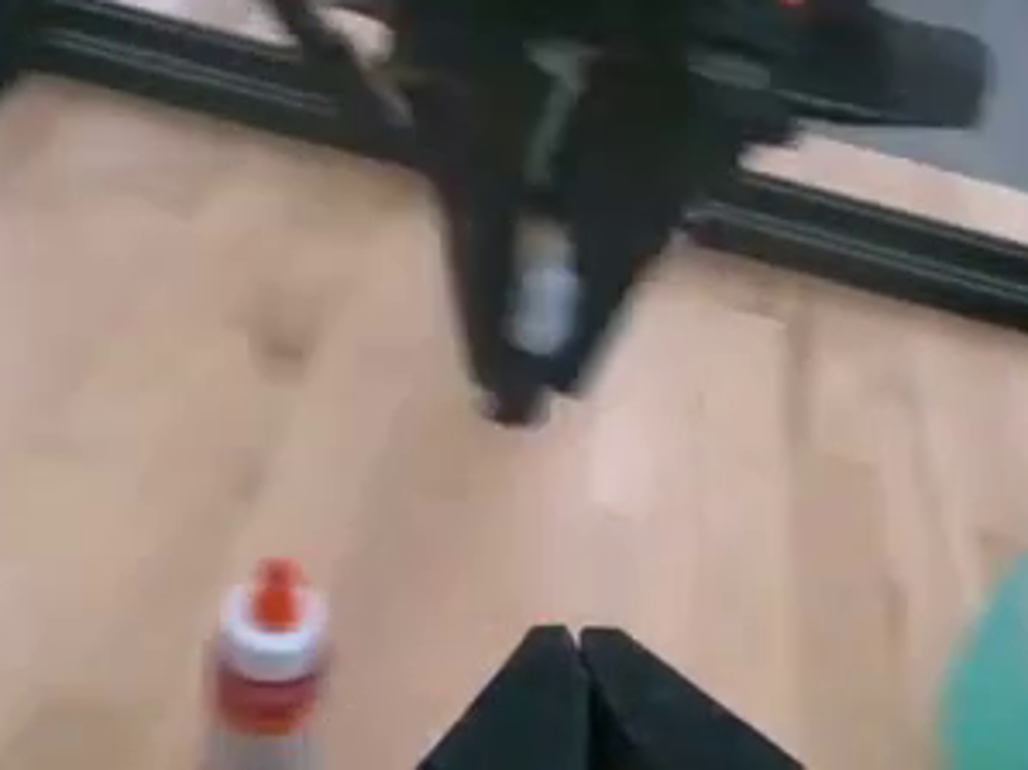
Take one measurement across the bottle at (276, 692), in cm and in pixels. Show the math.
Actual span: about 2.8 cm
Edge pixels: (215, 689), (315, 695)
Span in the image = sqrt((315 - 215)^2 + (695 - 689)^2) = 100 px
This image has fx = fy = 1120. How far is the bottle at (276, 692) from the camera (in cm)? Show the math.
Distance = focal length * actual span / span in the image = 1120 * 2.8 / 100 = 31.4 cm
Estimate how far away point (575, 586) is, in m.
0.471
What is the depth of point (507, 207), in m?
0.245
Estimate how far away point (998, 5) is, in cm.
401.0
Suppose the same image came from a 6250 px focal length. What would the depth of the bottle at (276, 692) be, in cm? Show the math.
Distance = focal length * actual span / span in the image = 6250 * 2.8 / 100 = 175.0 cm
